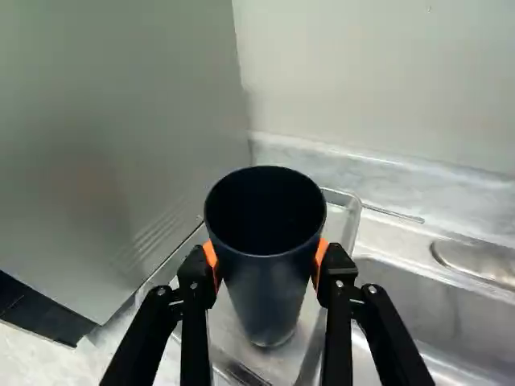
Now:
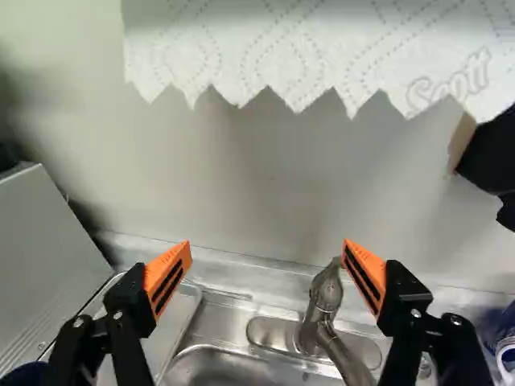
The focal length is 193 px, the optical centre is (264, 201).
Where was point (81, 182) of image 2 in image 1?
[237, 53]
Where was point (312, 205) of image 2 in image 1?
out of view
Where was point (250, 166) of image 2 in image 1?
out of view
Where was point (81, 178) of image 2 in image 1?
[240, 44]
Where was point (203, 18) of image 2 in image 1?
out of view
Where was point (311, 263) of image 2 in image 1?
out of view
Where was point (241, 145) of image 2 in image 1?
out of view
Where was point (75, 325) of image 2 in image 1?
on the gripper
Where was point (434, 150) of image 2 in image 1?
out of view
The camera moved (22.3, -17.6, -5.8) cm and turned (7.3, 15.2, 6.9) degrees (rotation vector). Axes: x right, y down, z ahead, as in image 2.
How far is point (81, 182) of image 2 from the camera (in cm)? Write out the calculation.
In image 1: (237, 53)
Lens distortion: small
Without the rotation = (237, 53) rotated by (-7.3, -15.2, -6.9) degrees = (170, 86)
Disparity in y = 86 - 182 = -96 px
Pixels from centre = 86 - 201 = -115 px
Depth = (focal length · move down - pixels from centre · move ahead) / disparity = (193 · (-17.6) - (-115) · (-5.8)) / (-96) = (-3396.8 - 667) / (-96) = -4063.8 / (-96) = 42.3 cm
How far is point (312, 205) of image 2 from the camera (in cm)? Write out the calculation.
In image 1: out of view, so can't triangulate
Depth by eye ≈ 33.6 cm
